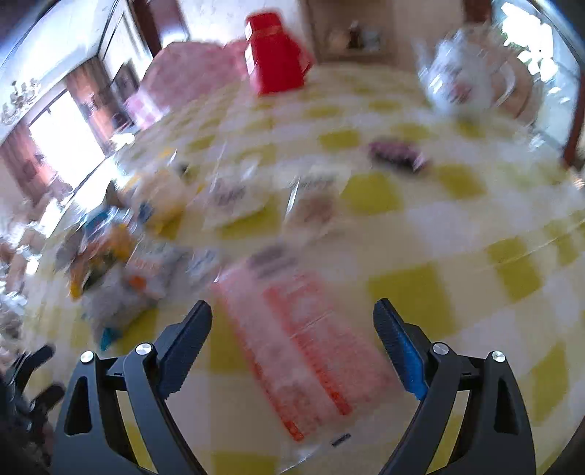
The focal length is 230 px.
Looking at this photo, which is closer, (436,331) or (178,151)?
(436,331)

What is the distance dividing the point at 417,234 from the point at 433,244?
1.6 cm

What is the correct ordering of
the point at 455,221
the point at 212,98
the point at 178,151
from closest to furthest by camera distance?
1. the point at 455,221
2. the point at 178,151
3. the point at 212,98

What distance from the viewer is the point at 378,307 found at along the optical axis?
10.7cm

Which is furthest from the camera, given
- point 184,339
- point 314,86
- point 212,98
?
point 212,98

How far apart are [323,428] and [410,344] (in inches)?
2.90

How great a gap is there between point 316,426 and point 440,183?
0.761 ft

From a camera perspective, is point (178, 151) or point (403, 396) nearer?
point (403, 396)

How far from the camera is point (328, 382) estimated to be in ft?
0.332

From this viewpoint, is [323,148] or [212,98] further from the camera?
[212,98]

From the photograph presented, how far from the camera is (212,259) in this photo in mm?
166

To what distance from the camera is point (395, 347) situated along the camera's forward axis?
0.082m

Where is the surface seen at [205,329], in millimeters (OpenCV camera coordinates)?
(-46, 45, 105)

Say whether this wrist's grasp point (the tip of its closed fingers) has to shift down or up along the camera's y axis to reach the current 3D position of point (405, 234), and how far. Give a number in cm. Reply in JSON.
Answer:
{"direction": "up", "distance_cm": 4.3}

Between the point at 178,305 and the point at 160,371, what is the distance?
0.375 ft

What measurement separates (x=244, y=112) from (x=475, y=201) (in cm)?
44.8

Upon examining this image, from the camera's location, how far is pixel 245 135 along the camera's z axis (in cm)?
33.0

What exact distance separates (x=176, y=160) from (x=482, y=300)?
449mm

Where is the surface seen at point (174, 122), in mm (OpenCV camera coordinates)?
(-358, -359, 536)

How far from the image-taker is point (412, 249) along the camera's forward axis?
0.153m

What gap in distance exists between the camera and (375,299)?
0.138 metres

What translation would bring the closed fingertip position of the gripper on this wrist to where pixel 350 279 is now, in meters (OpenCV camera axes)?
(0.038, -0.011, 0.021)

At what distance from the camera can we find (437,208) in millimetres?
171

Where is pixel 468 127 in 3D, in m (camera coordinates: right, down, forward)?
(0.289, -0.190, 0.251)

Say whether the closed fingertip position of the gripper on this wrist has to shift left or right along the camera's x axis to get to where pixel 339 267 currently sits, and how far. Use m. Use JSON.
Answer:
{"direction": "right", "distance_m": 0.032}

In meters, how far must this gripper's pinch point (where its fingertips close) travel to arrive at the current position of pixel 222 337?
0.060

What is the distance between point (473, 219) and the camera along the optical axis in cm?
15.5
